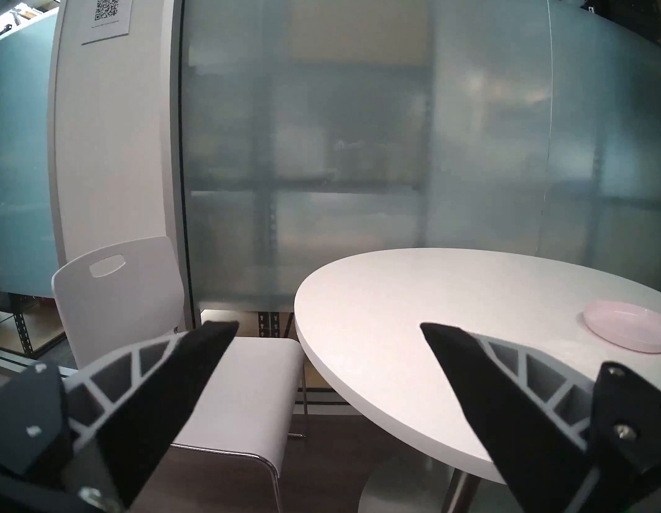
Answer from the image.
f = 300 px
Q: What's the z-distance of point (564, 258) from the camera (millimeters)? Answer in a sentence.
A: The depth is 1124mm.
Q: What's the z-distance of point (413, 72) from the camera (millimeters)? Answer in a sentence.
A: The depth is 971mm.
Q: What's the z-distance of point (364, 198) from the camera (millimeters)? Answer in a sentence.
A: The depth is 1082mm.
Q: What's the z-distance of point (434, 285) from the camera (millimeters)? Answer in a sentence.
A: The depth is 669mm.
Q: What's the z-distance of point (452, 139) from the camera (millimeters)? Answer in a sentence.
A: The depth is 1025mm.
